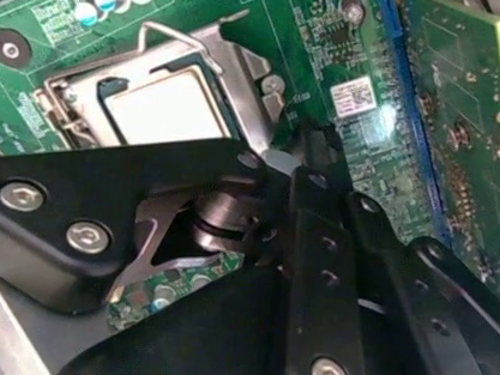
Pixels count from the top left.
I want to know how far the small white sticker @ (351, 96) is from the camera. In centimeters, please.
Roughly 15.3 cm.
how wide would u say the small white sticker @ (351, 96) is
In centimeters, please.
1.3 cm or so.
